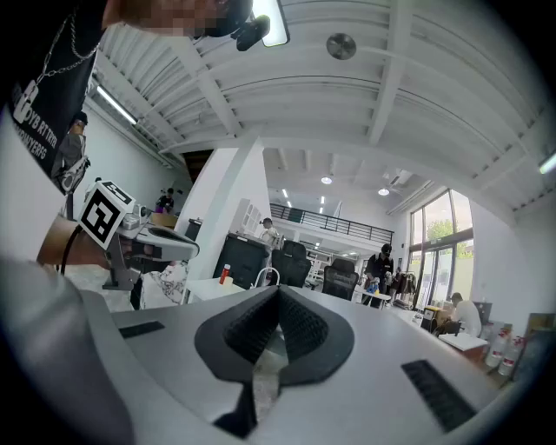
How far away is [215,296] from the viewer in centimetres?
91.8

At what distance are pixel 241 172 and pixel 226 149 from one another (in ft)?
3.872

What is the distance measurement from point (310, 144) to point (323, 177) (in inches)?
195.09

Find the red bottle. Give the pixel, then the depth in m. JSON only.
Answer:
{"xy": [226, 273], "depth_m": 1.247}

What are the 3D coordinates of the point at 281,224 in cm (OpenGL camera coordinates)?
(6.4, -18.5, -725.5)

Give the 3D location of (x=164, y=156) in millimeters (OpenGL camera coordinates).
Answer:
(-3172, 1801, -2686)

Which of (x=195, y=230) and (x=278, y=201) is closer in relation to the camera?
(x=195, y=230)

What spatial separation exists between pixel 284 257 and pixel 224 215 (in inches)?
33.26

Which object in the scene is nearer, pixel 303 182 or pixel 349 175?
pixel 349 175

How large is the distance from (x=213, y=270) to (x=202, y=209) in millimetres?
1148

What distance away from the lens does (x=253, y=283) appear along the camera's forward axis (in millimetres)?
1421

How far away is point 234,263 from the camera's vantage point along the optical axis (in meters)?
1.470

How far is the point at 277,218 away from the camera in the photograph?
24.228ft

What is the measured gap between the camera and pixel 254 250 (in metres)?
1.513

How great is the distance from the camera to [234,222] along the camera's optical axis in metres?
2.860

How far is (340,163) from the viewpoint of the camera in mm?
5978

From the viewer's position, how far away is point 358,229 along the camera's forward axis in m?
6.299

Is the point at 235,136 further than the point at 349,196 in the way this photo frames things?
No
